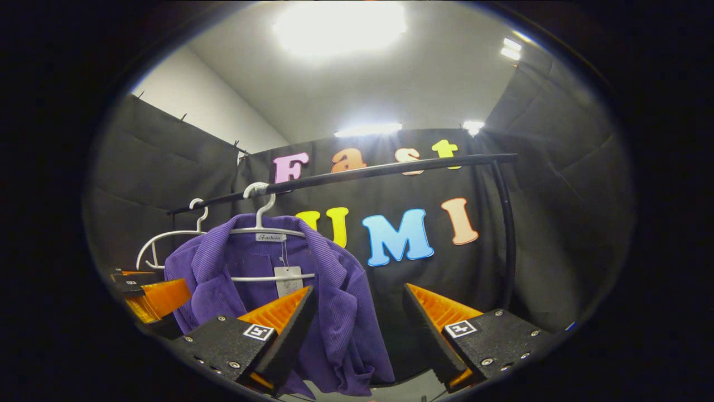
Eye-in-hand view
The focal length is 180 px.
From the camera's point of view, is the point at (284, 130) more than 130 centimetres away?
Yes.

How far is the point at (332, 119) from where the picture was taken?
242.5 centimetres.

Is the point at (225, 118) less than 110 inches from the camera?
Yes.

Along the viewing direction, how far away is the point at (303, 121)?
235.8 centimetres.

